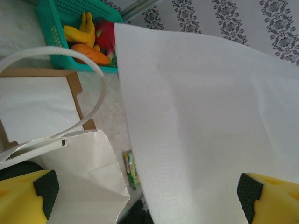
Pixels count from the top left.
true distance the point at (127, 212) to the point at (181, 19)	747 millimeters.
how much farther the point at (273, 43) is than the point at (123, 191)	359 millimeters.
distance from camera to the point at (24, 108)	427 millimeters.
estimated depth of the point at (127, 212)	619 millimeters.
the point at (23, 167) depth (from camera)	281 millimeters.
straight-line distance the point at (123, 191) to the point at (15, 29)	484 millimeters.
